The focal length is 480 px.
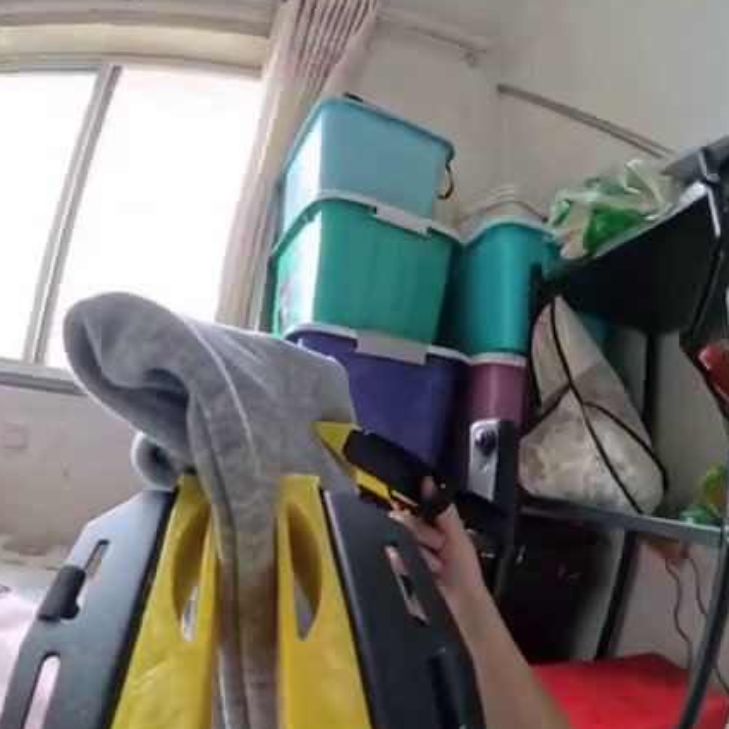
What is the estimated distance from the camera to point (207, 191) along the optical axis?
3065mm

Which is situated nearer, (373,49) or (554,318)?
(554,318)

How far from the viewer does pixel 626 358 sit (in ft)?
7.01

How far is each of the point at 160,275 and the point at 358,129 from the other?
158.1cm

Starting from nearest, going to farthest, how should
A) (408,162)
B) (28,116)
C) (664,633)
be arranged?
1. (664,633)
2. (408,162)
3. (28,116)

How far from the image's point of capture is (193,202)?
3028 mm

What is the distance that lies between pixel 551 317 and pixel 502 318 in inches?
9.31

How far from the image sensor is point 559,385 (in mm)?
1607

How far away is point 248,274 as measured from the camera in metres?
2.46

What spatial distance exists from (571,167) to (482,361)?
1651 mm

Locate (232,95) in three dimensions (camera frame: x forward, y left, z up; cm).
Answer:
(329.3, 85.6, 204.2)

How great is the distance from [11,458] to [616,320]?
3.12 m

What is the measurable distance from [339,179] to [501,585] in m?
1.68

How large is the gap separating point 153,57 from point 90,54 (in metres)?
0.53

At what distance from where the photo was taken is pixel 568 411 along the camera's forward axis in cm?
155.1

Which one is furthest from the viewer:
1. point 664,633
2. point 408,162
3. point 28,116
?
point 28,116

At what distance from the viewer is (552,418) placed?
1594 mm

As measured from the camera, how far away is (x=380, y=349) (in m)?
1.79

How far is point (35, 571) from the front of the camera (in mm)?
1726

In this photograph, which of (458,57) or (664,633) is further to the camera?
(458,57)

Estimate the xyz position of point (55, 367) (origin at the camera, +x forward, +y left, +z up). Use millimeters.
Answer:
(2409, 1751, 49)

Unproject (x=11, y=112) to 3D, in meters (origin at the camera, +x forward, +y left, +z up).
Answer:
(2.838, 2.502, 2.112)
